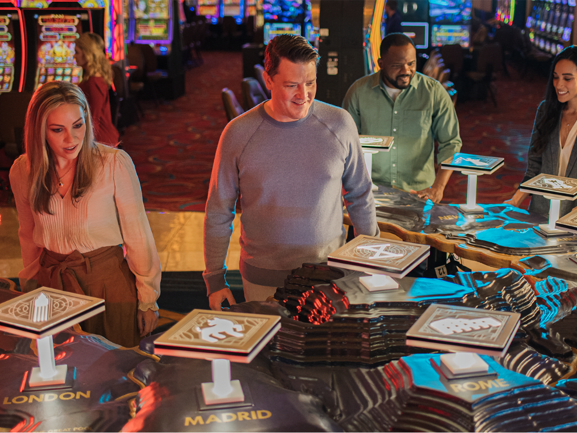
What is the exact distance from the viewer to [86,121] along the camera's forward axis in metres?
2.31

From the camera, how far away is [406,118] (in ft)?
11.5

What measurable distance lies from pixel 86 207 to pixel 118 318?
456 mm

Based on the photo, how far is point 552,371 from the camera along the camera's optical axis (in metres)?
1.69

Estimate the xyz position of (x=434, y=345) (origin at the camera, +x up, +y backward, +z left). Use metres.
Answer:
(-0.30, -1.49, -0.34)

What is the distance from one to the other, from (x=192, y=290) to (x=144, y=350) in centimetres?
242

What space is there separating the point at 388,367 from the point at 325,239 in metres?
0.77

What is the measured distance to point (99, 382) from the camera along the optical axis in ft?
5.61

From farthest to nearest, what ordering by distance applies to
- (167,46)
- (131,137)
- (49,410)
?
(167,46) → (131,137) → (49,410)

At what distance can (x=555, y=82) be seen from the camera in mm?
2901

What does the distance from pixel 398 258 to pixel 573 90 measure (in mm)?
1493

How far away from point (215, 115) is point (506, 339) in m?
9.06

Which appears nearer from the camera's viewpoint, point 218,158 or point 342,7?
point 218,158

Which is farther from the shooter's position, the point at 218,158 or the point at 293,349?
the point at 218,158

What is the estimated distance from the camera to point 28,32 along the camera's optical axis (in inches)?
277

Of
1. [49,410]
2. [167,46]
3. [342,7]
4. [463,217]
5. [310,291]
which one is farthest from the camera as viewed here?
[167,46]

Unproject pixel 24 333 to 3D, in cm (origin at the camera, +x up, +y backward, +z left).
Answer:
(-29, -162, 65)

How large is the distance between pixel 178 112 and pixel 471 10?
18.7 feet

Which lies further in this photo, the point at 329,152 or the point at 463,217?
the point at 463,217

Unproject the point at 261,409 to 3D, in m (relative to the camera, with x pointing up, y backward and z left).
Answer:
(-0.45, -1.49, 0.06)

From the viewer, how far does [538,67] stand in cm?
1415

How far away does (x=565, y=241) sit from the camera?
2686mm

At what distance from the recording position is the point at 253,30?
18.6 m
